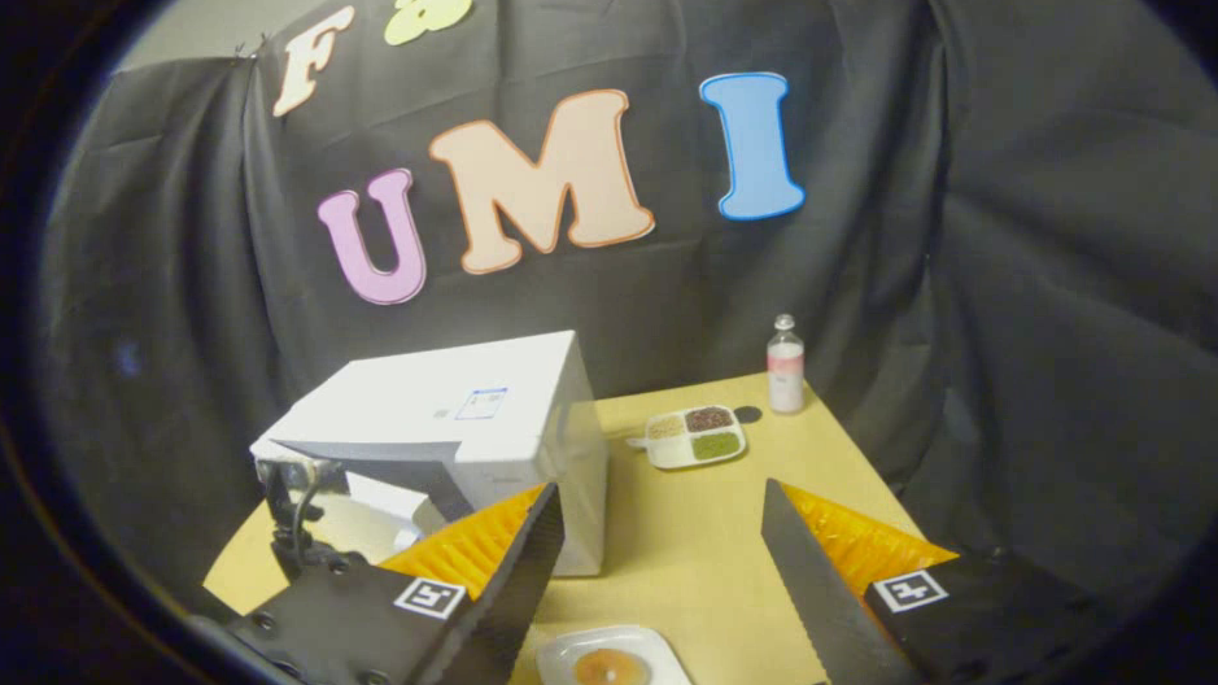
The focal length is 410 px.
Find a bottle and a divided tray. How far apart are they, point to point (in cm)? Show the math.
Bottle: pixel (786, 362), depth ≈ 62.5 cm
Divided tray: pixel (695, 435), depth ≈ 64.7 cm
Offset in the image plane ≈ 19.6 cm
Depth offset = 64.7 − 62.5 = 2.2 cm
Straight-line distance = √(offset in the image plane² + depth offset²) = √(19.6² + 2.2²) = 19.7 cm
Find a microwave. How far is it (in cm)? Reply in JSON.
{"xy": [453, 423], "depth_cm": 36.4}
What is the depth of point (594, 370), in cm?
79.4
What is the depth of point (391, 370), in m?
0.518
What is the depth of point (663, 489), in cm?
55.2
